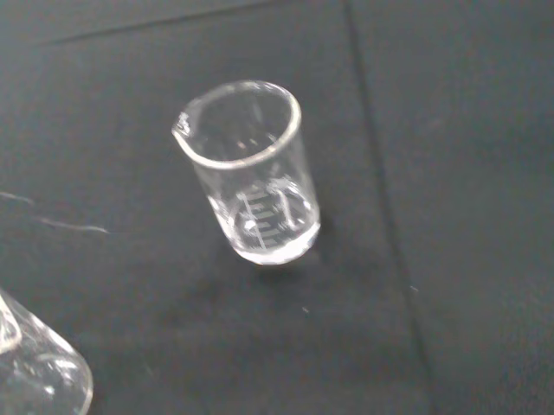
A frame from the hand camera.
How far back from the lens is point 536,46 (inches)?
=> 16.5
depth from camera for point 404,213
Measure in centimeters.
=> 34.6
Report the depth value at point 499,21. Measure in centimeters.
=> 44.7
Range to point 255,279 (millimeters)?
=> 336
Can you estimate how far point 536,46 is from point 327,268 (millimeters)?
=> 255
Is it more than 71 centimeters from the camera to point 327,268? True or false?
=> False
